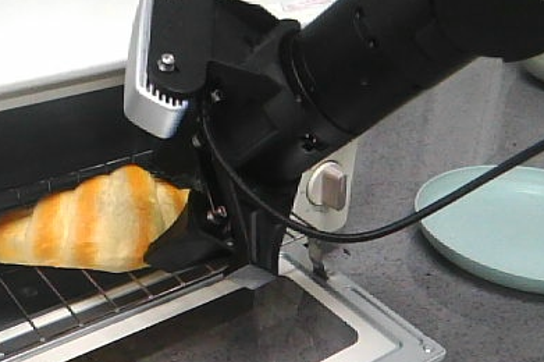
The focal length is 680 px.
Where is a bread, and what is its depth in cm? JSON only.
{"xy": [100, 224], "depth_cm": 40.5}
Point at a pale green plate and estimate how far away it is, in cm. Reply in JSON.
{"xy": [539, 231], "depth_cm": 61.0}
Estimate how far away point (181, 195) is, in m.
0.43
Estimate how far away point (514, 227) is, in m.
0.62
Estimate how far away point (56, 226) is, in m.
0.41
